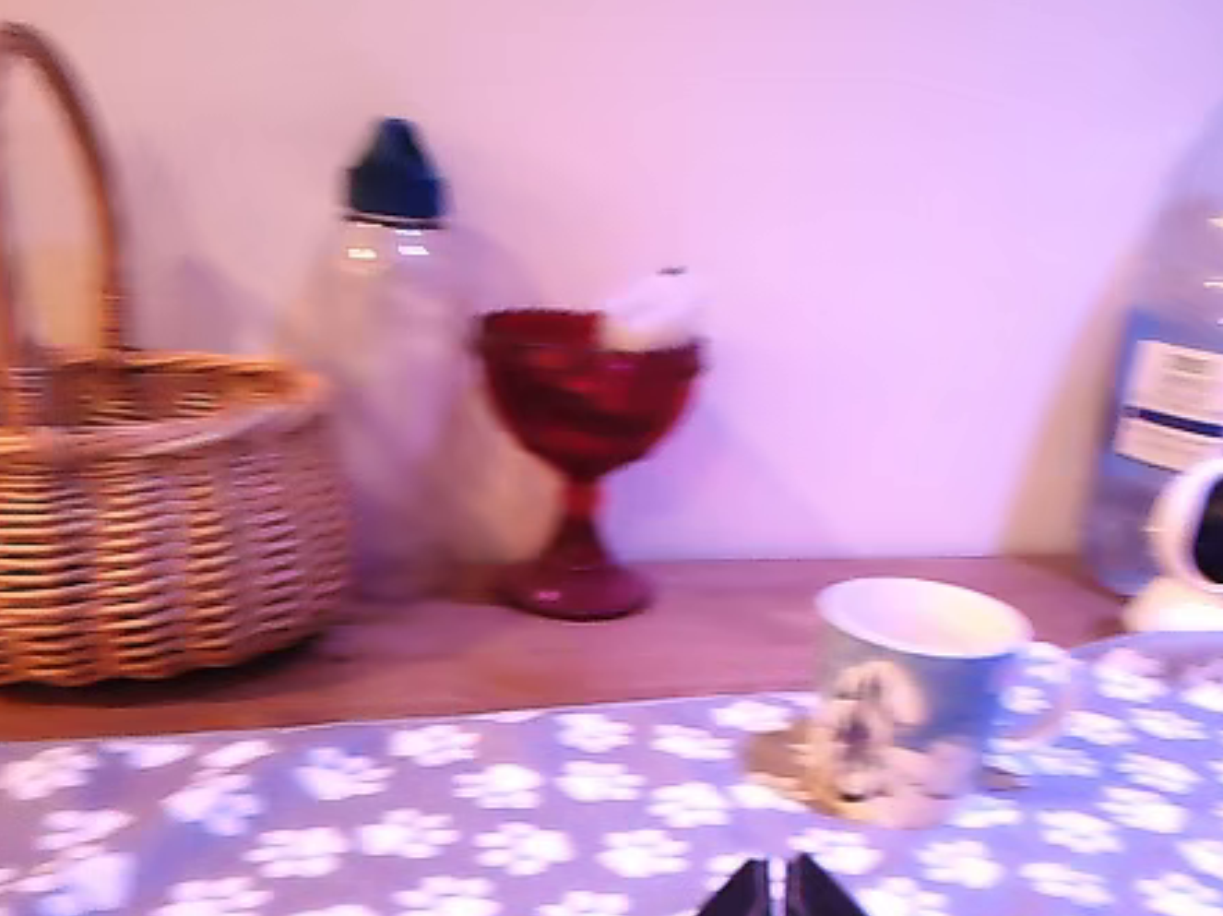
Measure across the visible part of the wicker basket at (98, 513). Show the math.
Physical size ≈ 26.0 cm
Opposite edges: (89, 117), (89, 682)
Size in pixels = 682 − 117 = 565 px
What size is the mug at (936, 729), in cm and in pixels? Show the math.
Physical size ≈ 10.5 cm
Opposite edges: (927, 824), (951, 587)
Size in pixels = √((951 − 927)² + (824 − 587)²) = 238 px
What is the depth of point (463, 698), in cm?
57.1
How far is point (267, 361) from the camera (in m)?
0.625
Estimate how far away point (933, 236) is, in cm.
75.4
